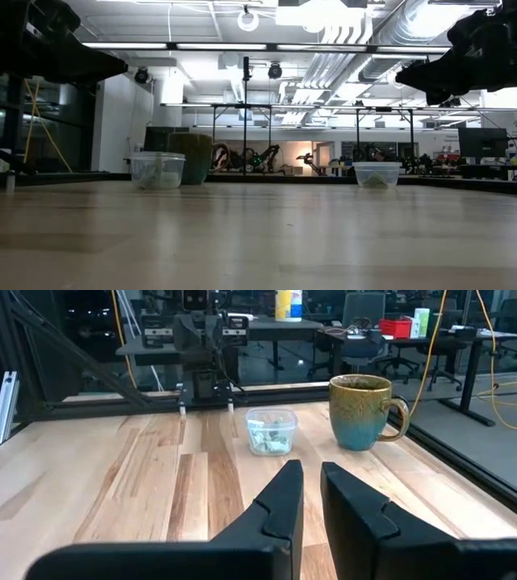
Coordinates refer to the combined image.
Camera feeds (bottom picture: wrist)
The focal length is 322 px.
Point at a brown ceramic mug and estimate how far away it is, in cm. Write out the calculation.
Position in the image: (365, 413)
Opposite edges: (329, 413), (409, 411)
Apparent size = sqrt((409 - 329)^2 + (413 - 411)^2) = 80 px
Actual size ≈ 12.5 cm
Distance from the camera = focal length * actual size / apparent size = 322 * 12.5 / 80 = 50.3 cm
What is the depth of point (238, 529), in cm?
6.3
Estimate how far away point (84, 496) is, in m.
0.419
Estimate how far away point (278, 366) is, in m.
3.604
